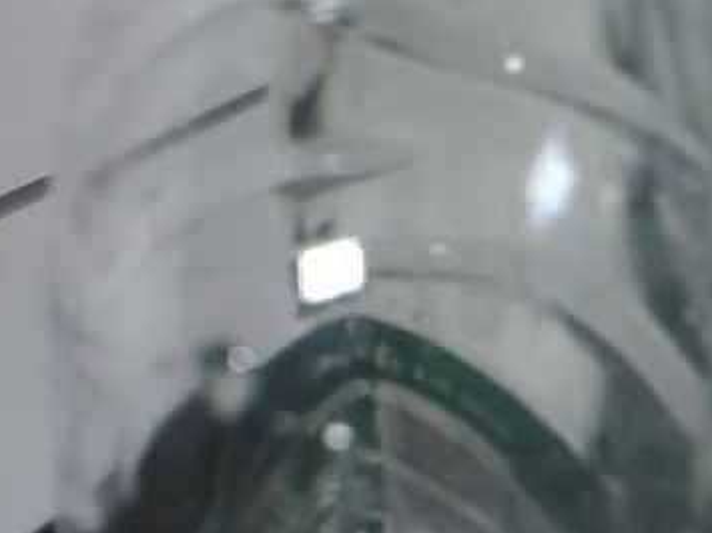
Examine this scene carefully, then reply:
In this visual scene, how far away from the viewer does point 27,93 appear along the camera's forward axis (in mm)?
372

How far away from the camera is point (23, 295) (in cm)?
39.0

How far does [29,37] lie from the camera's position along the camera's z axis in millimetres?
368

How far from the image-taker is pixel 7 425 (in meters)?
0.400

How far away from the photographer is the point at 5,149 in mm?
372

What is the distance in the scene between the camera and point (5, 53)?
0.365 m
